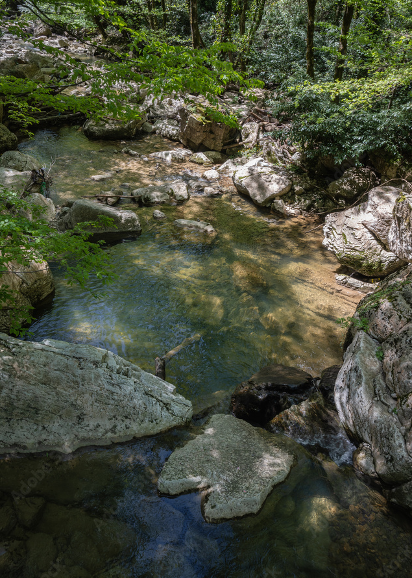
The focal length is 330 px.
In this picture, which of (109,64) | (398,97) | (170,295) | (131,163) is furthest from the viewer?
(131,163)

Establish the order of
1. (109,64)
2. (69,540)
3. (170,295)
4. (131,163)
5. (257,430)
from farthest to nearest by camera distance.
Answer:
(131,163)
(170,295)
(257,430)
(109,64)
(69,540)

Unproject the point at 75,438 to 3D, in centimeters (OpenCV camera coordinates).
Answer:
(-161, 184, 406)

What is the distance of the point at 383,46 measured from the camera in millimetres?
10032

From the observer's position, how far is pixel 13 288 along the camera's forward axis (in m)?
5.55

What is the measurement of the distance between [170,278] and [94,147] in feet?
30.5

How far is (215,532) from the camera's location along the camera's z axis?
3568 millimetres

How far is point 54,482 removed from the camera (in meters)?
3.71

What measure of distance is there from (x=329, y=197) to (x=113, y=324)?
8.15 m

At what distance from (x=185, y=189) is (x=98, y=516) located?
30.9ft

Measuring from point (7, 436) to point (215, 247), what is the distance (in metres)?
6.36

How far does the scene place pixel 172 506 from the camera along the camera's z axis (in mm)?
3750

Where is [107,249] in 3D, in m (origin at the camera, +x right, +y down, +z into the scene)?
(-2.51, -1.00, 8.22)

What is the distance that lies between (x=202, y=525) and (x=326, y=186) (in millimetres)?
10357

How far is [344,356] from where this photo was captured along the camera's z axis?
5.42m

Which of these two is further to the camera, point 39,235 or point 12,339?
point 12,339

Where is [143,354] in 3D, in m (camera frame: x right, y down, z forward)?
(-1.09, 1.12, 5.67)

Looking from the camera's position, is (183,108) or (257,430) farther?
(183,108)

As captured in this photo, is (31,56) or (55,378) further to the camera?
(31,56)

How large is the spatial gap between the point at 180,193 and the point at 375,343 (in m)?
7.83

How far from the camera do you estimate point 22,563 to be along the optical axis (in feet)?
9.97

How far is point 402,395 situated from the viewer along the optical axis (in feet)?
13.8

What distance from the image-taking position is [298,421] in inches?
186
